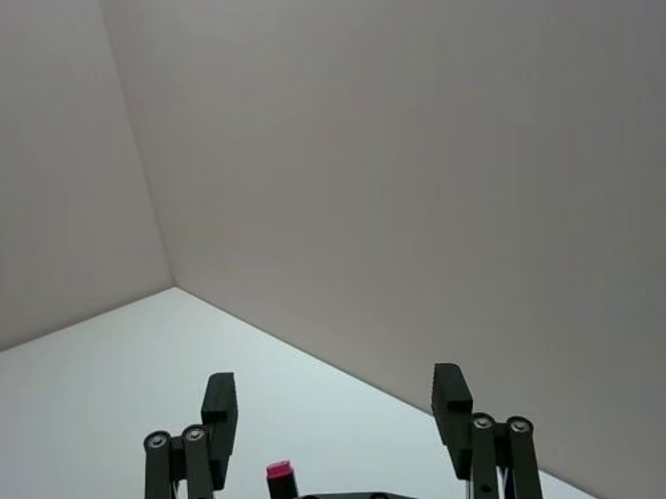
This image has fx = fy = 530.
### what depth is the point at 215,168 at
26.6 inches.

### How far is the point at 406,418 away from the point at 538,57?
13.6 inches.

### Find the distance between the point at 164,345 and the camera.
28.6 inches.

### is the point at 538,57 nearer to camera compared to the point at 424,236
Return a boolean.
True

